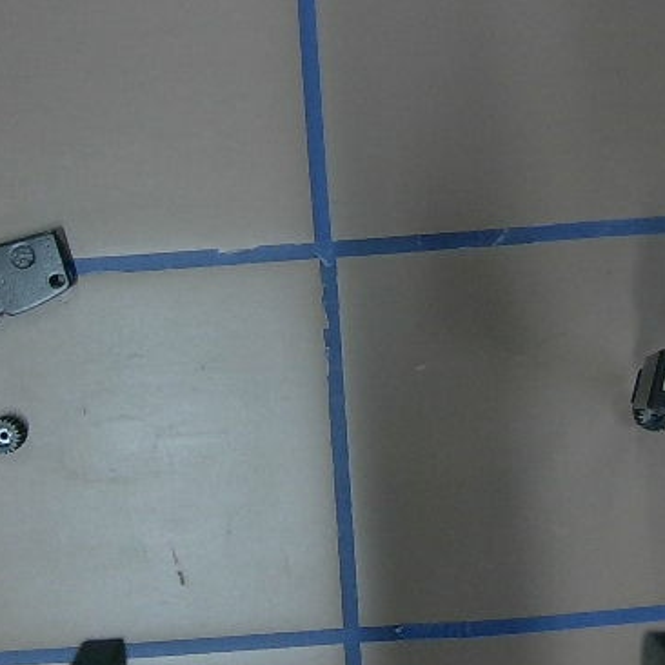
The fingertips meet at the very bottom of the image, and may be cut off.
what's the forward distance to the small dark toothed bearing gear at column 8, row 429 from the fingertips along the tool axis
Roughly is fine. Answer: I'd say 0.34 m.
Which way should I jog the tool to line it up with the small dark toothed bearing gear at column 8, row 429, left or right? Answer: Left!
